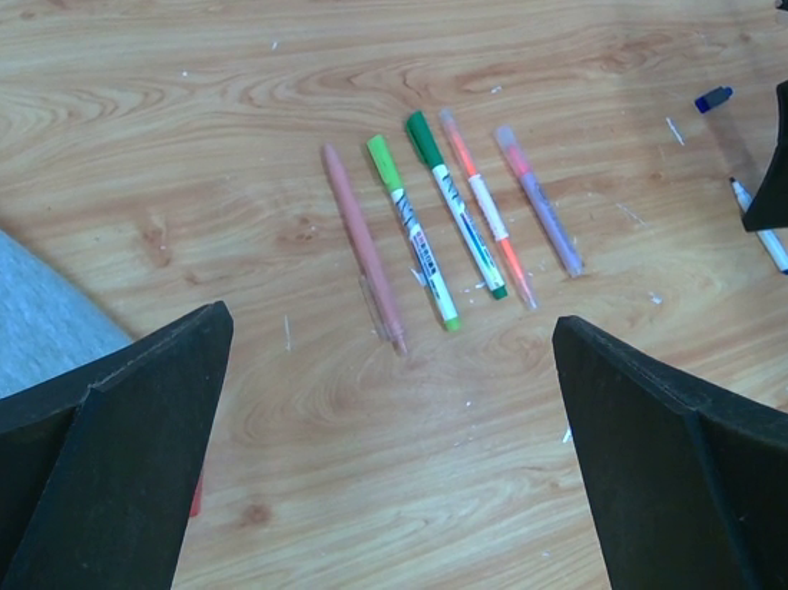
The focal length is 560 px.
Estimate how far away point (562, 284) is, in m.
0.395
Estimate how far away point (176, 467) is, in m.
0.116
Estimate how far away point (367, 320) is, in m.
0.357
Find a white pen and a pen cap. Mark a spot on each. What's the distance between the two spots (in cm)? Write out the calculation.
White pen: at (774, 247), depth ≈ 43.5 cm
Pen cap: at (417, 128), depth ≈ 38.9 cm
Gap in the image plane ≈ 29.5 cm
Depth gap = 43.5 - 38.9 = 4.6 cm
Total distance = sqrt(gap in the image plane^2 + depth gap^2) = sqrt(29.5^2 + 4.6^2) = 29.9 cm
